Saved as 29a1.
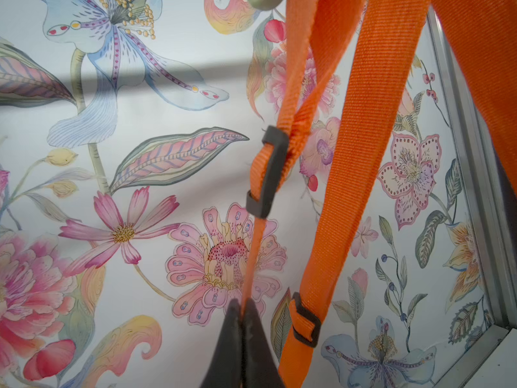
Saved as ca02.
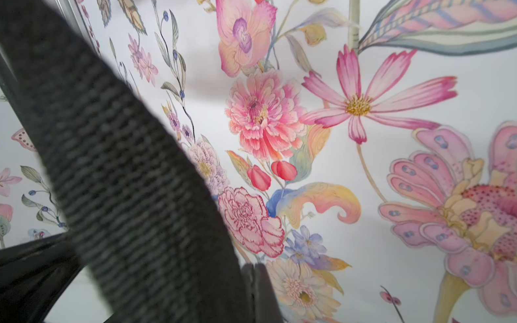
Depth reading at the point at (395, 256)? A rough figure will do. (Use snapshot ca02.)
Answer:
around 9 inches
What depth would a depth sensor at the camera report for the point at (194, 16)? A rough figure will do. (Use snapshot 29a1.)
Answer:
around 10 inches
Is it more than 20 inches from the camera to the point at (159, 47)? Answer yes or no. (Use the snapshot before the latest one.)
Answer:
no
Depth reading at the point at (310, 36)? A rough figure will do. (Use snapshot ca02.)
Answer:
around 7 inches
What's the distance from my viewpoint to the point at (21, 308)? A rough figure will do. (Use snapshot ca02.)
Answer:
around 4 inches
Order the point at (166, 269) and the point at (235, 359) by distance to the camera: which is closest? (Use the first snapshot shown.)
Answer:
the point at (235, 359)
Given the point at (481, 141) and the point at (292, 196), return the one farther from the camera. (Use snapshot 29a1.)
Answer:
the point at (481, 141)
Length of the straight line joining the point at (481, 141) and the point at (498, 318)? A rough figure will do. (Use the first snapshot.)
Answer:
around 12 inches
